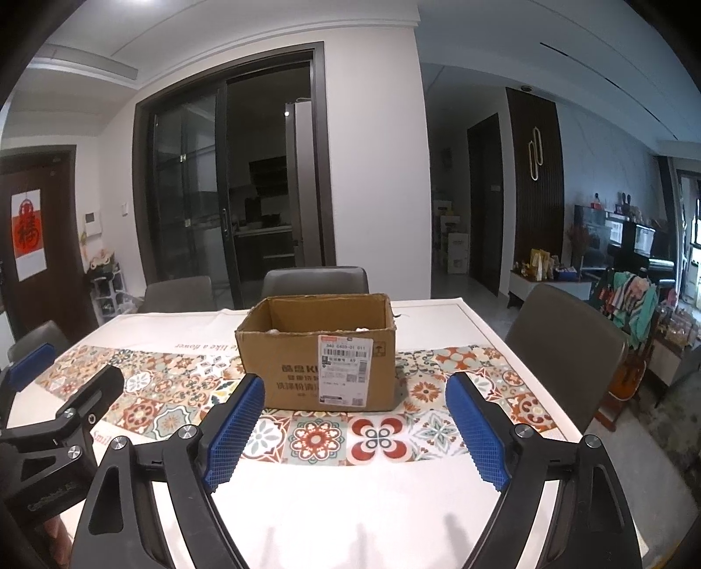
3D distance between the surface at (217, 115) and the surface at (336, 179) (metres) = 1.03
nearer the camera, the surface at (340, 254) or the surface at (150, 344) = surface at (150, 344)
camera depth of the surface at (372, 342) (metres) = 0.36
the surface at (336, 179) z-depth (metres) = 1.46
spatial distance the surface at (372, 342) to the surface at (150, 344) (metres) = 0.70
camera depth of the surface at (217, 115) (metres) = 1.36
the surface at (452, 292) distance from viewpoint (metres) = 3.00
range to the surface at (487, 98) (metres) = 2.07
